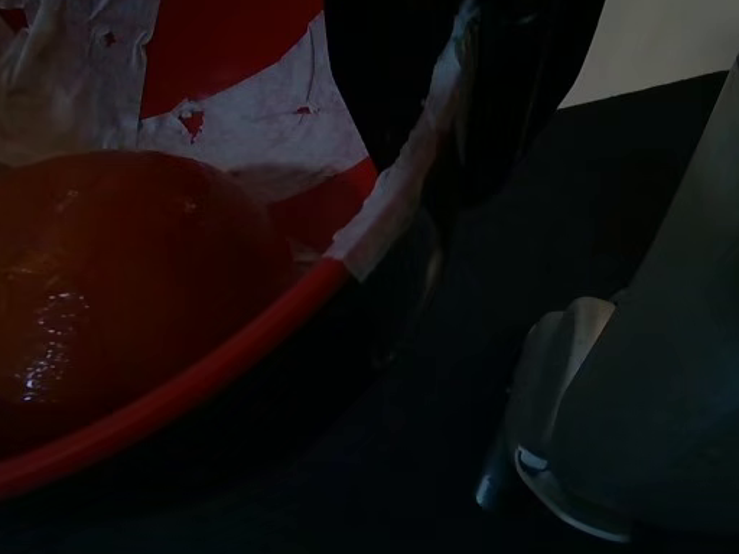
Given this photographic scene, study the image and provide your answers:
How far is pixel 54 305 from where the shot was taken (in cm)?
9.7

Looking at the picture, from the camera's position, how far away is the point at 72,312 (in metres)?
0.099

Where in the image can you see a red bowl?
(238,5)

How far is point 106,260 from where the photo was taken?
89 millimetres

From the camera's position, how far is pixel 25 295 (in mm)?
91
